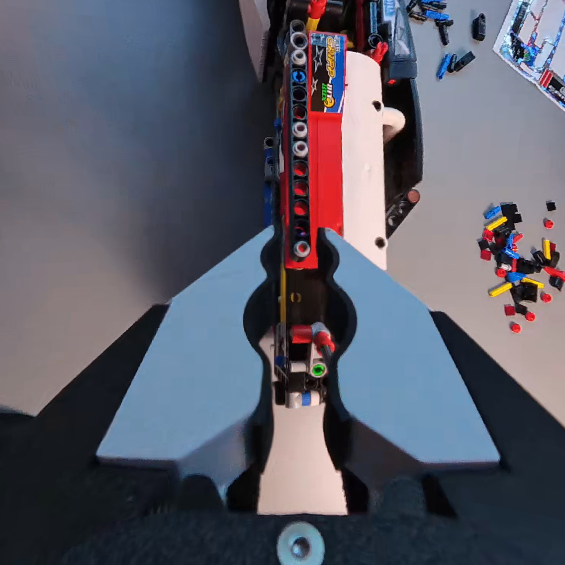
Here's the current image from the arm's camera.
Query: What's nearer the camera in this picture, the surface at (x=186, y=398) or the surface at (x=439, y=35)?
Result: the surface at (x=186, y=398)
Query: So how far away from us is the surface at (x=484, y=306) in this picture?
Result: 0.328 metres
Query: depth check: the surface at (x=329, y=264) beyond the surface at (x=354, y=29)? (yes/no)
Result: no
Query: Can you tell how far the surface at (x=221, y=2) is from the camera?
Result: 0.283 metres
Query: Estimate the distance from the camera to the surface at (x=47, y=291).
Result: 0.239 metres
